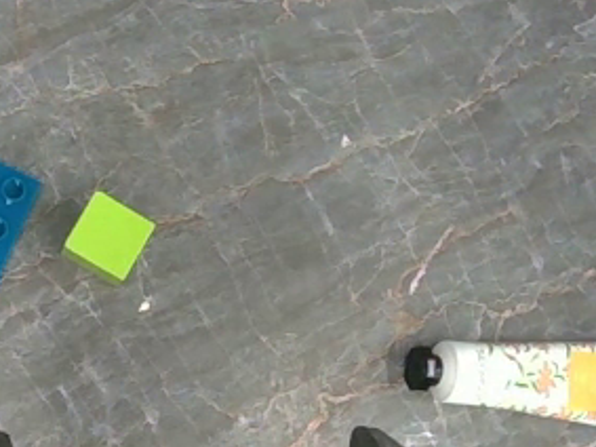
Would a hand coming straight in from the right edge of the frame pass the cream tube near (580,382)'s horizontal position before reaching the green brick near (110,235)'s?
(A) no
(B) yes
(B)
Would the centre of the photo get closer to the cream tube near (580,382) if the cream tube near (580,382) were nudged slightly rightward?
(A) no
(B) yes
(A)
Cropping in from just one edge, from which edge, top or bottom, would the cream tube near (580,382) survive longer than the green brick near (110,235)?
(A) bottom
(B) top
(B)
